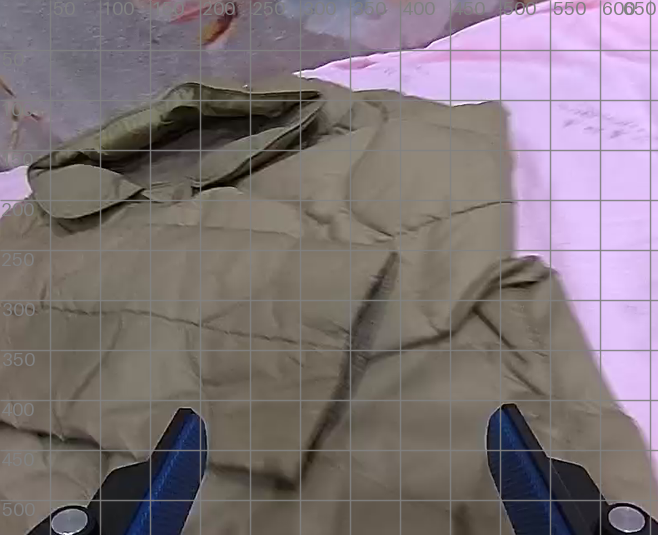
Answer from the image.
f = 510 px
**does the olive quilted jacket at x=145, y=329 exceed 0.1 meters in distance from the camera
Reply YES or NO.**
YES.

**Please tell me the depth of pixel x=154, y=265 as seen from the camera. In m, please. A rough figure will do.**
About 0.30 meters.

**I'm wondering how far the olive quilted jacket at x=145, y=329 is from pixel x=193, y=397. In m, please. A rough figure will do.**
About 0.06 meters.

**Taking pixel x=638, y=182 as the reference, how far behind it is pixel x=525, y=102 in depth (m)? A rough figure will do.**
About 0.09 meters.

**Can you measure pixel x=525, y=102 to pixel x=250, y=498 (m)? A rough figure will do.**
About 0.34 meters.

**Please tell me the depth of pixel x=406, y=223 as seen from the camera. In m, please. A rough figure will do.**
About 0.26 meters.

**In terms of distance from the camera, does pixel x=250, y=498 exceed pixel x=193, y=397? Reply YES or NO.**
NO.

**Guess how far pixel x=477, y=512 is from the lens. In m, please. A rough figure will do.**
About 0.15 meters.

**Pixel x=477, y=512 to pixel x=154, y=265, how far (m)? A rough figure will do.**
About 0.23 meters.

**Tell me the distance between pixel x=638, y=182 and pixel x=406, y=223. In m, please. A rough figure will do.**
About 0.16 meters.

